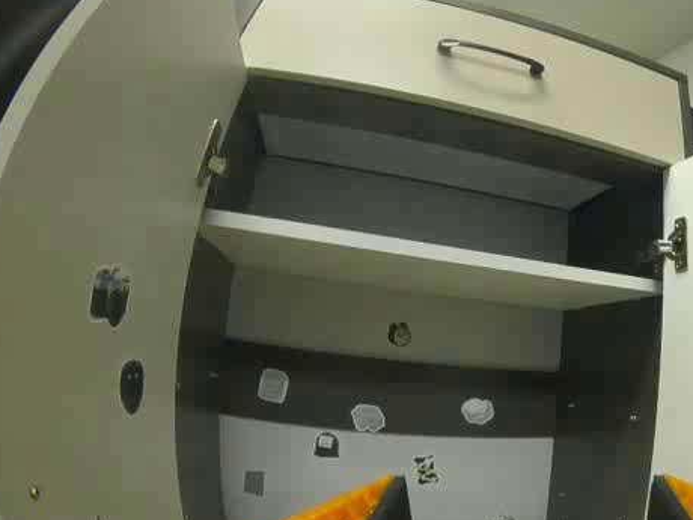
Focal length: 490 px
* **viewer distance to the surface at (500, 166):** 597 mm.
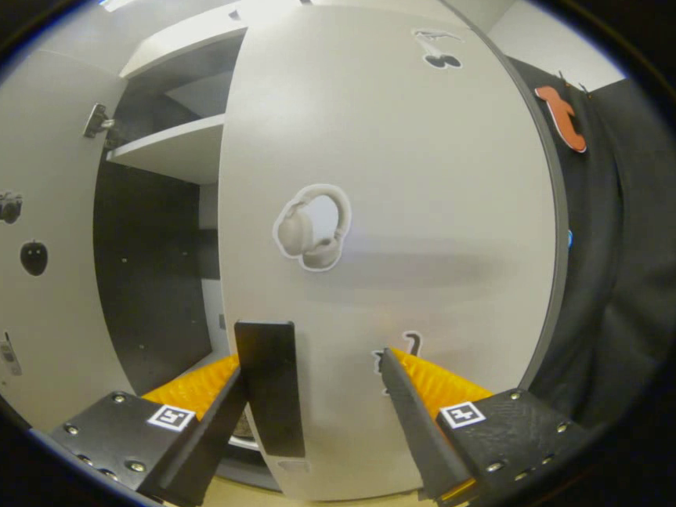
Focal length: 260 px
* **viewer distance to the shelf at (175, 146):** 238 mm.
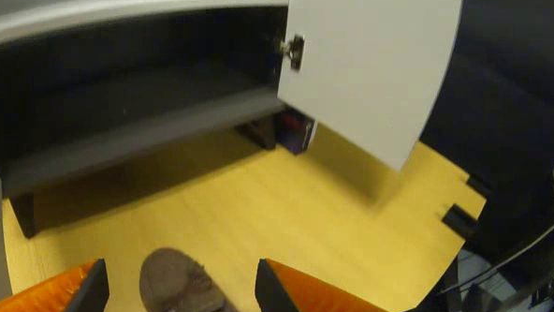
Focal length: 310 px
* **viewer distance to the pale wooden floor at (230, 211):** 455 mm.
